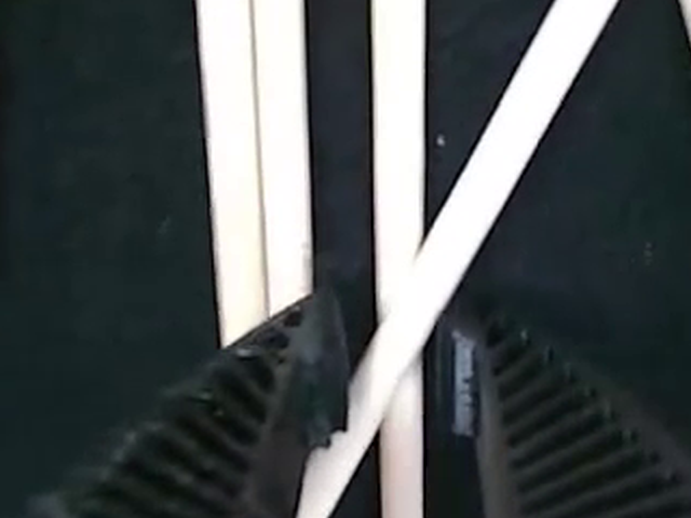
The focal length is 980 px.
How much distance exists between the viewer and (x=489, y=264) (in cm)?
12.2

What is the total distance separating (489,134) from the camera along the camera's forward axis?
0.378 ft

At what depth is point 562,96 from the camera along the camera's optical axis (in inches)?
4.47

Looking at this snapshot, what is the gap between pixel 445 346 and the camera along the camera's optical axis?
12.5 cm

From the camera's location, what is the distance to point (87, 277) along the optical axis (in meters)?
0.122

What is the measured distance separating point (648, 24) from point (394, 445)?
63 mm

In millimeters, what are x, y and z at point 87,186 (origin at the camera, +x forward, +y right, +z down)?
(118, -30, -9)

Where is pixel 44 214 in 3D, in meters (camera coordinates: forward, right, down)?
(0.119, -0.035, -0.005)

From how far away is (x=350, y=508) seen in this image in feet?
0.450

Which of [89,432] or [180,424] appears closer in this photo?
[180,424]

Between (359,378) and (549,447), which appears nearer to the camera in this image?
(549,447)

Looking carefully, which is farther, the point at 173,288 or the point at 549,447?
the point at 173,288

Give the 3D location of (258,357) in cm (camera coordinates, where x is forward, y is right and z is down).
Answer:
(11.3, -1.0, 1.1)

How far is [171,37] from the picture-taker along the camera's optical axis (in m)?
0.111

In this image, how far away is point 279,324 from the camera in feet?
0.386

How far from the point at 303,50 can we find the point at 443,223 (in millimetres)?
27

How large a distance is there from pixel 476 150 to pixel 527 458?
37mm

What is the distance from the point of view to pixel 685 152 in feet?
0.382

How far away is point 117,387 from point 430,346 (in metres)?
0.040

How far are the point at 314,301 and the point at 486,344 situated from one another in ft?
0.071

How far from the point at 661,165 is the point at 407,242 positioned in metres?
0.033
